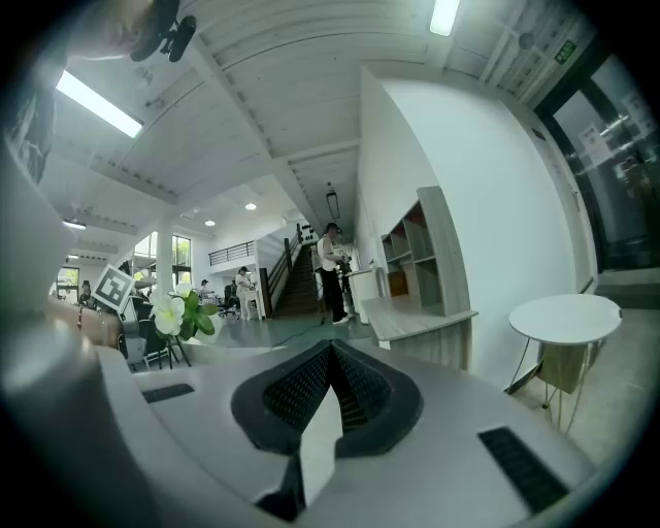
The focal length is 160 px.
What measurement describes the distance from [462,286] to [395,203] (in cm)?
94.8

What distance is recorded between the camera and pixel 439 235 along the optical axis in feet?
2.011

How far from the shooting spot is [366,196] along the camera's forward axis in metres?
2.343

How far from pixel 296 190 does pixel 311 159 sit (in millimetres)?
708

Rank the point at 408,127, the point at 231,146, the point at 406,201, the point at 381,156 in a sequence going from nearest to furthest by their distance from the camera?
1. the point at 408,127
2. the point at 406,201
3. the point at 381,156
4. the point at 231,146

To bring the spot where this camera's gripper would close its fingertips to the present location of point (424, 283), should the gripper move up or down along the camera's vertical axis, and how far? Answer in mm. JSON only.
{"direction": "down", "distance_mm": 59}

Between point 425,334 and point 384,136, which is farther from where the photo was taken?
point 384,136

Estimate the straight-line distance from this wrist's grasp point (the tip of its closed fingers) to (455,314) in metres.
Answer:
0.748

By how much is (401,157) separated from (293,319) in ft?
10.717

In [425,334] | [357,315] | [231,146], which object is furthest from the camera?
[357,315]

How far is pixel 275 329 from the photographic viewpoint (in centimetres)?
251.4

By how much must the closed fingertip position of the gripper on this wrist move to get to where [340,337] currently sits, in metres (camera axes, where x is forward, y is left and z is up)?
(1.629, -0.124, -0.815)

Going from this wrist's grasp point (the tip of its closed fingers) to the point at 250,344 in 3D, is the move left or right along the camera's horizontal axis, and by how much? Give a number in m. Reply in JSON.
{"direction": "left", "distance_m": 1.099}

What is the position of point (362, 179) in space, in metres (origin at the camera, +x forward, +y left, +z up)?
(2.371, -0.523, 1.397)

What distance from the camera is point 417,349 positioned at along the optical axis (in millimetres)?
581

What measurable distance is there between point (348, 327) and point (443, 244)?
1786mm

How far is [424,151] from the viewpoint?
66.0cm

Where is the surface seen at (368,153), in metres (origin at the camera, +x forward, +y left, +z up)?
(1.626, -0.457, 1.346)

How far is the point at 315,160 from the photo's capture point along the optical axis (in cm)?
223.2

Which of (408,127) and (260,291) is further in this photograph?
(260,291)

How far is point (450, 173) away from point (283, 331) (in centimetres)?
267.5

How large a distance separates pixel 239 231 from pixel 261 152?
4.222 metres

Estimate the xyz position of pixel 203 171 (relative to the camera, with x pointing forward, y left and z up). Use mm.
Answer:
(1794, 1962, 1430)

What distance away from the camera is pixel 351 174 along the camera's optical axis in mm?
2717

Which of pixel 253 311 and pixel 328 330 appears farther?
pixel 253 311

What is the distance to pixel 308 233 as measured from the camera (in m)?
5.141

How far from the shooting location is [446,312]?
22.81 inches
